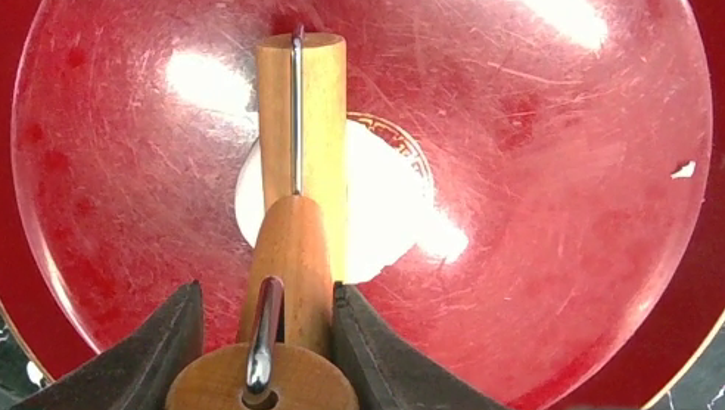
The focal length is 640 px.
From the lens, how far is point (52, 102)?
0.241m

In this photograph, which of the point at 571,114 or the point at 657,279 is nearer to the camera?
the point at 571,114

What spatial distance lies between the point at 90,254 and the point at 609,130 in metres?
0.218

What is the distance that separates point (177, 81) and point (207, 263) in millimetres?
79

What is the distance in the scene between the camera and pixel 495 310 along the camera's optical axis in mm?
287

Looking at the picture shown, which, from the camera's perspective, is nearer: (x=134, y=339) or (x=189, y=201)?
(x=134, y=339)

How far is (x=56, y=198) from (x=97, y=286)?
45 millimetres

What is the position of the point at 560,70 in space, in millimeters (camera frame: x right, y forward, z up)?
(72, 250, 50)

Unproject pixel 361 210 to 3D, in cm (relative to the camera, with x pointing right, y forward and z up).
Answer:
(-0.1, 25.2, -0.2)

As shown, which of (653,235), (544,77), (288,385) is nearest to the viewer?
(288,385)

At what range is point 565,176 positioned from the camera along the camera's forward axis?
26.6 cm

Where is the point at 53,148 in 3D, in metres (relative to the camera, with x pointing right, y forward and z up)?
(-0.127, 0.248, 0.023)

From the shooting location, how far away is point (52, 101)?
24.1 cm

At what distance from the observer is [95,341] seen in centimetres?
28.1

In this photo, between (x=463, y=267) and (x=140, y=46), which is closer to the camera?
(x=140, y=46)

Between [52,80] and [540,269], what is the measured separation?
21.4 cm

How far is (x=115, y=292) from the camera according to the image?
275 mm

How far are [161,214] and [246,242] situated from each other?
3.8cm

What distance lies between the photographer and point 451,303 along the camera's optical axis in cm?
28.5

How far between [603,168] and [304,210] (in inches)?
5.41

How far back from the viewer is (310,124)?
0.214m

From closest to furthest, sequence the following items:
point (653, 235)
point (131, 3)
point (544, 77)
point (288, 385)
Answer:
point (288, 385) → point (131, 3) → point (544, 77) → point (653, 235)

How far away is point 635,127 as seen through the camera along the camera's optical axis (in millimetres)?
259
